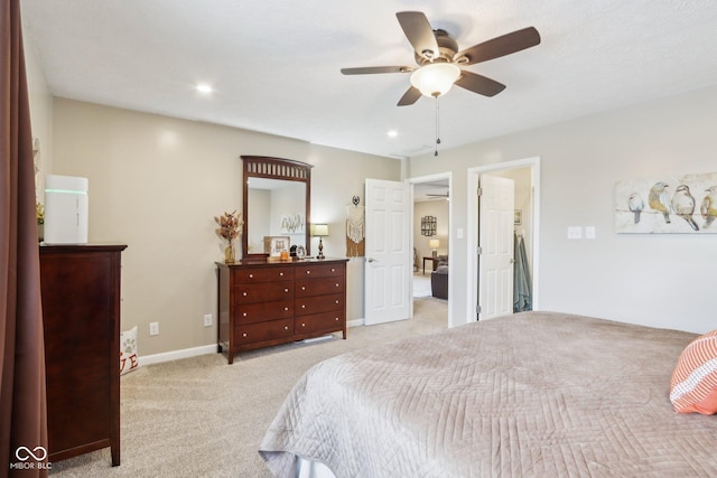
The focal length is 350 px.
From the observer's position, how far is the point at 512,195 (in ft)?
15.9

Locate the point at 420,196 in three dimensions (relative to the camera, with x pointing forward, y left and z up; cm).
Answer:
(986, -177, 121)

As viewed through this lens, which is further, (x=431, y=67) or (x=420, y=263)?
(x=420, y=263)

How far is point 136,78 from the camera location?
2545 mm

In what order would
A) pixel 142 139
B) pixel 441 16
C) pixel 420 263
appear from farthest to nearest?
1. pixel 420 263
2. pixel 142 139
3. pixel 441 16

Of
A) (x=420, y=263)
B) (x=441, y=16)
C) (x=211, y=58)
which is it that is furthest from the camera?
(x=420, y=263)

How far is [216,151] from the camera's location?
3.64m

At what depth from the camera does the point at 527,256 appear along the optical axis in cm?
539

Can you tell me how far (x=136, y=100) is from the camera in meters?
2.95

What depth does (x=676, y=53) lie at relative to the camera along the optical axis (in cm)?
214

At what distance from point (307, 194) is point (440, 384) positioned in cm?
336

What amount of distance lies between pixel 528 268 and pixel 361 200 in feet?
9.16

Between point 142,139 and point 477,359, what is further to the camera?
point 142,139

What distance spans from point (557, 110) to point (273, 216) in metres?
3.07

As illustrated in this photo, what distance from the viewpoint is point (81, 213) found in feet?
6.22

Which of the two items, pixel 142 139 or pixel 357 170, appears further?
pixel 357 170

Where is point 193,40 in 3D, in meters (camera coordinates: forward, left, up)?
(2.03, 0.97, 1.17)

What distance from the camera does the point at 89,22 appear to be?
6.16 ft

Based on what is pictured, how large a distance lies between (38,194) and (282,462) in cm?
246

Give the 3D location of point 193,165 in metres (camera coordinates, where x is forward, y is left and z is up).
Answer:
(3.51, 1.68, 0.75)

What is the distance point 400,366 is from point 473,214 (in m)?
3.31

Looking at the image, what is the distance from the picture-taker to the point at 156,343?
334 centimetres

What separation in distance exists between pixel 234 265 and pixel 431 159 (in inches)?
119
